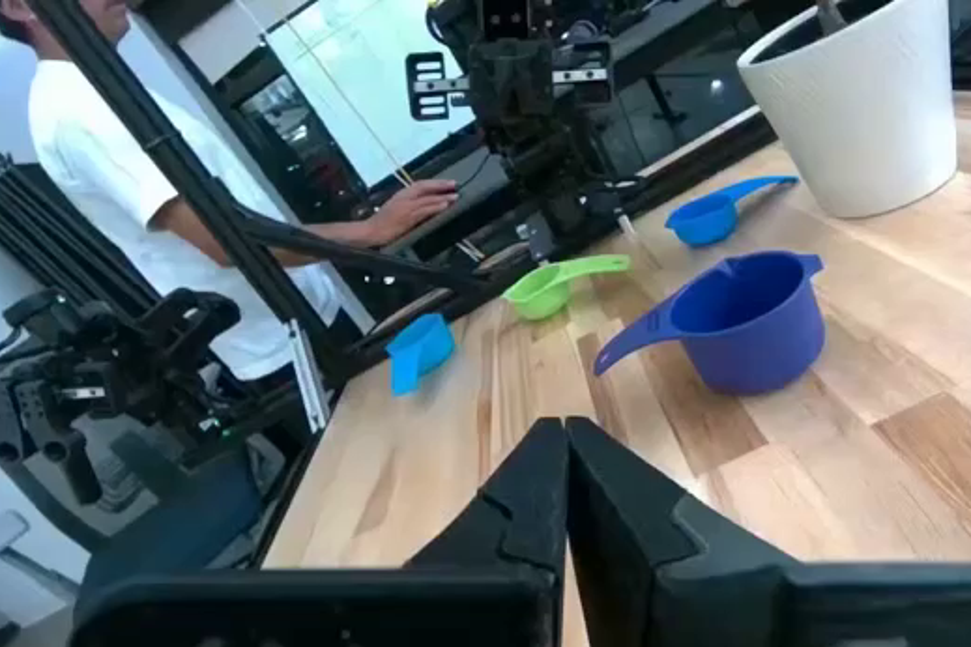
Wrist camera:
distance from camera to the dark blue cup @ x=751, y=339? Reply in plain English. Maybe 33.4 cm.
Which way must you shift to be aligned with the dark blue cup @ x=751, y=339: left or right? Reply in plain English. Hmm, right.
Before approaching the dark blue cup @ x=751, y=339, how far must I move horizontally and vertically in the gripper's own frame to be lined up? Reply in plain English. Shift 12.2 cm to the right and 6.2 cm down.
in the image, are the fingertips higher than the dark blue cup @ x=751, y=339 No.
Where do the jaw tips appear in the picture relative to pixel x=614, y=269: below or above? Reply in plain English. In the picture, the jaw tips are below pixel x=614, y=269.
